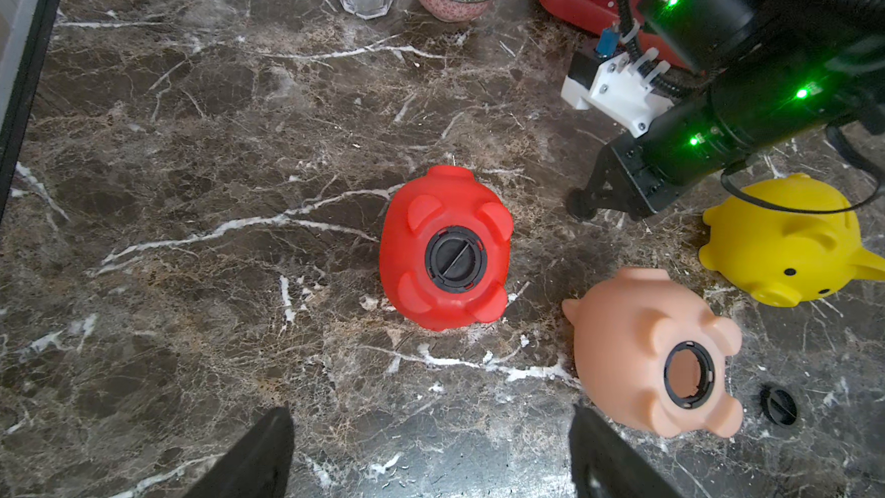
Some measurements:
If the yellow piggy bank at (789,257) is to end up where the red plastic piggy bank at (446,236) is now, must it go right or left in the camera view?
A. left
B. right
A.
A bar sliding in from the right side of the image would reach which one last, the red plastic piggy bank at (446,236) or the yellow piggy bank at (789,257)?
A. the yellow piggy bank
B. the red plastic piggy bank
B.
